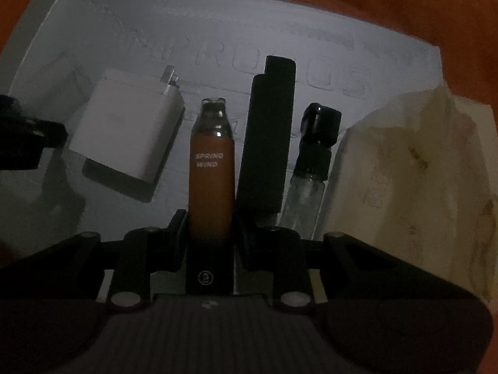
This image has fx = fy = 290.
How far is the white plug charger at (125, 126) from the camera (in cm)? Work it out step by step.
Actual span: about 5.8 cm
Opposite edges: (109, 167), (147, 76)
Span in the image = sqrt((147 - 109)^2 + (167 - 76)^2) = 99 px
Distance = focal length * actual span / span in the image = 290 * 5.8 / 99 = 17.0 cm
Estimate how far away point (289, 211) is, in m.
0.153
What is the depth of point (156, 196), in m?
0.179
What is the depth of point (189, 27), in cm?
20.1
